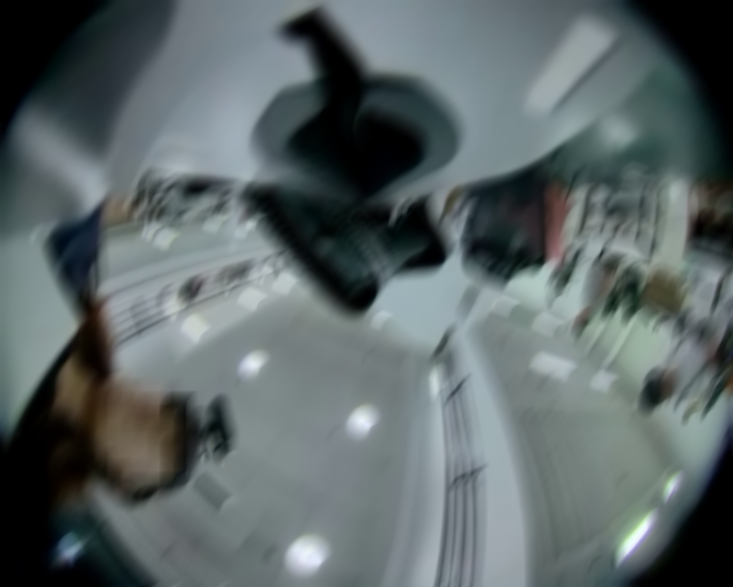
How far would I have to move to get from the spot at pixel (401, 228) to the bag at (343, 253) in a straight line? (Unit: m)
My estimate is 0.05 m.
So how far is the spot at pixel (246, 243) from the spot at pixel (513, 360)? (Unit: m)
They're about 6.95 m apart.
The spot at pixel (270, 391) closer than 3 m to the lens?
no
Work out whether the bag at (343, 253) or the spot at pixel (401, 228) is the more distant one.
The spot at pixel (401, 228) is farther.
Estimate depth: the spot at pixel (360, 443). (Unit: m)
Around 3.23 m.
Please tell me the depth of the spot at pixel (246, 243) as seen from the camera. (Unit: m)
Estimated at 4.23 m.
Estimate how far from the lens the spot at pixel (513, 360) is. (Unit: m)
Approximately 2.59 m.
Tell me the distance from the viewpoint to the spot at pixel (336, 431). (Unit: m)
The spot at pixel (336, 431) sits about 3.36 m away.
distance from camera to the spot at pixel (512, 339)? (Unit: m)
3.16 m, roughly.
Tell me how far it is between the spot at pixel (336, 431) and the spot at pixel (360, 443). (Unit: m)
roughly 0.62 m
